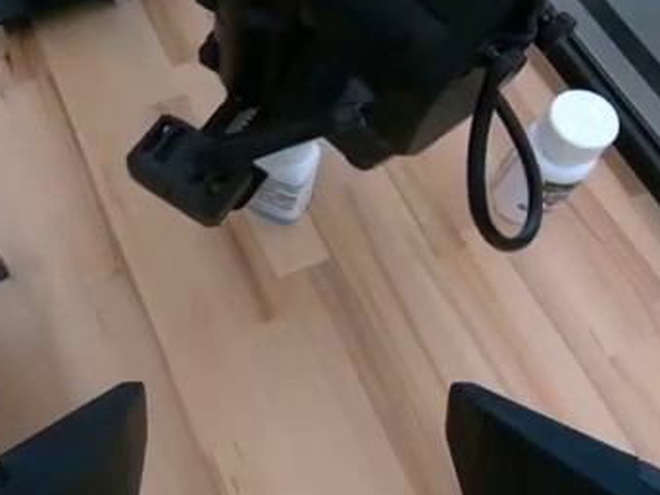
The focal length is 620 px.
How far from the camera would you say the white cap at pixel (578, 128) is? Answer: Relative to the camera, the white cap at pixel (578, 128) sits at a depth of 38.4 centimeters.
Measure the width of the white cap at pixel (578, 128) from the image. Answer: To fit around the white cap at pixel (578, 128), the fingers should spread 4.9 centimeters.
